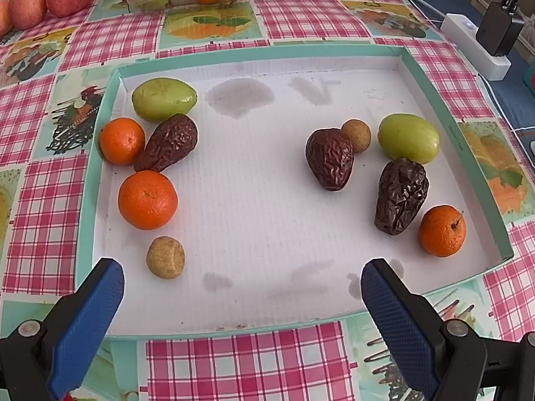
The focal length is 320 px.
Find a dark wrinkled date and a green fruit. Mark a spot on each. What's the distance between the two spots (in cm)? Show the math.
Dark wrinkled date: pixel (169, 142), depth ≈ 21.9 cm
Green fruit: pixel (164, 98), depth ≈ 23.6 cm
Difference across the image ≈ 3.7 cm
Depth difference = 23.6 − 21.9 = 1.7 cm
Distance = √(difference across the image² + depth difference²) = √(3.7² + 1.7²) = 4.1 cm
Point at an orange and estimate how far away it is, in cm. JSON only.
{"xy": [443, 231], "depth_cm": 17.6}
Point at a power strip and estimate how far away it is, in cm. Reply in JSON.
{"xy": [475, 49], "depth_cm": 30.8}
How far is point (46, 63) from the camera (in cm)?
32.4
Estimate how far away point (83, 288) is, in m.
0.086
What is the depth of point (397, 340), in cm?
7.6
